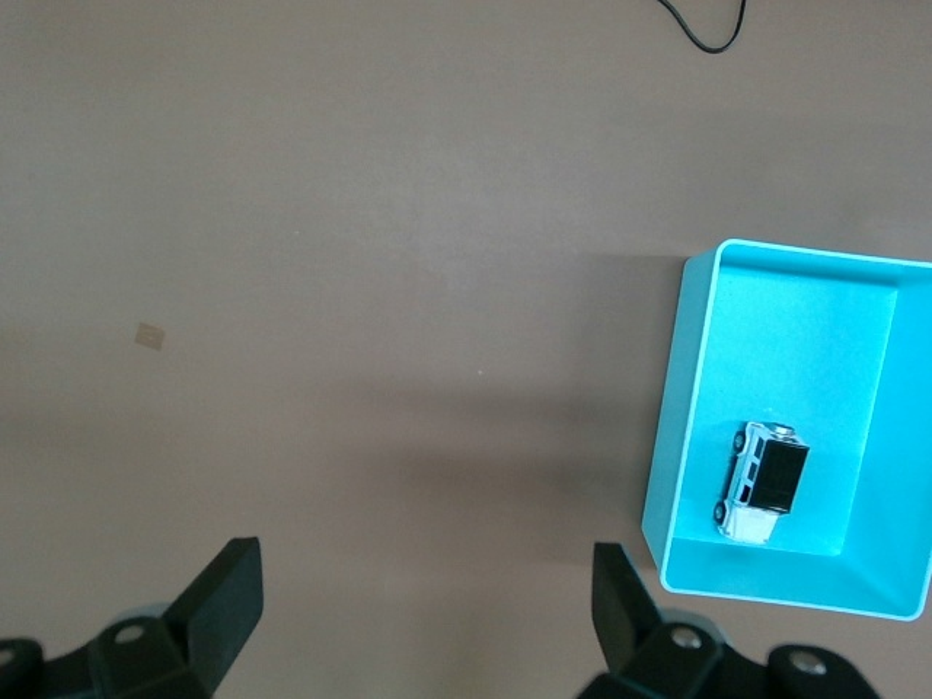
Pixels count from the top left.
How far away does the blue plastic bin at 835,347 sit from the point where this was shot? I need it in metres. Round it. 0.58
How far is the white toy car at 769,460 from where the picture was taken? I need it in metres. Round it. 0.54
